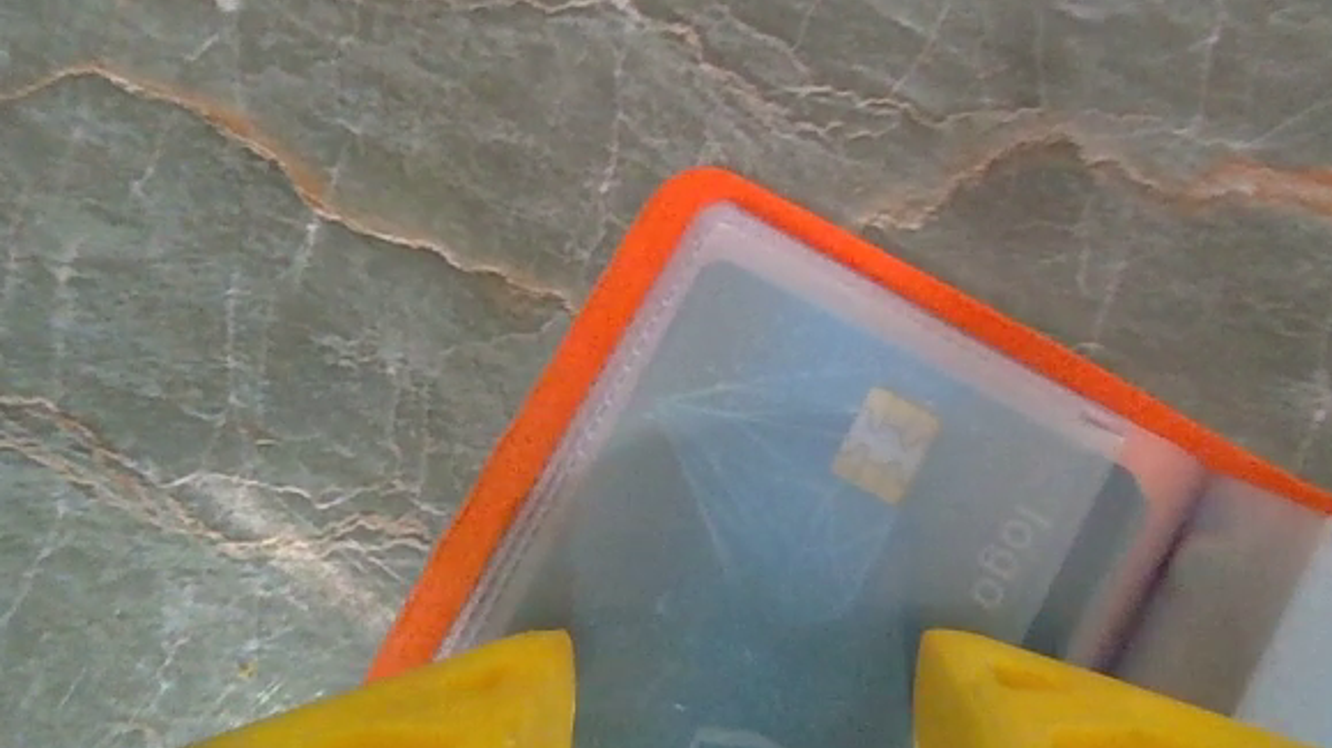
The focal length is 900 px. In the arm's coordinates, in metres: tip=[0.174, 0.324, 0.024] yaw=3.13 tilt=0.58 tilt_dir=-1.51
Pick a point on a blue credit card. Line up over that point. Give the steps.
Blue credit card: at (852, 553)
Where the gripper would land: (752, 658)
Offset right in the picture ≈ 0.012 m
Offset up in the picture ≈ 0.012 m
Picture right, in the arm's axes = (cos(yaw), sin(yaw)) = (cos(3.13), sin(3.13)) = (-1.000, 0.012)
Picture up, in the arm's axes = (-sin(yaw), cos(yaw)) = (-0.012, -1.000)
Move = offset right · picture right + offset up · picture up = 0.012 · (-1.000, 0.012) + 0.012 · (-0.012, -1.000) = (-0.012, -0.012) m
Goal = tip + move = (0.174, 0.324) + (-0.012, -0.012) = (0.162, 0.312) m
Distance to move = √((-0.012)² + (-0.012)²) = 0.017 m
Already lined up (within 0.02 m)? 0.017 < 0.02, so yes
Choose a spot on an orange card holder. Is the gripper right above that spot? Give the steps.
Orange card holder: at (610, 311)
Where the gripper would land: (752, 658)
Offset right in the picture ≈ -0.016 m
Offset up in the picture ≈ 0.040 m
Picture right, in the arm's axes = (cos(yaw), sin(yaw)) = (cos(3.13), sin(3.13)) = (-1.000, 0.012)
Picture up, in the arm's axes = (-sin(yaw), cos(yaw)) = (-0.012, -1.000)
Move = offset right · picture right + offset up · picture up = -0.016 · (-1.000, 0.012) + 0.040 · (-0.012, -1.000) = (0.016, -0.040) m
Goal = tip + move = (0.174, 0.324) + (0.016, -0.040) = (0.190, 0.284) m
Distance to move = √(0.016² + (-0.040)²) = 0.043 m
Lined up (within 0.02 m)? 0.043 ≥ 0.02, so no
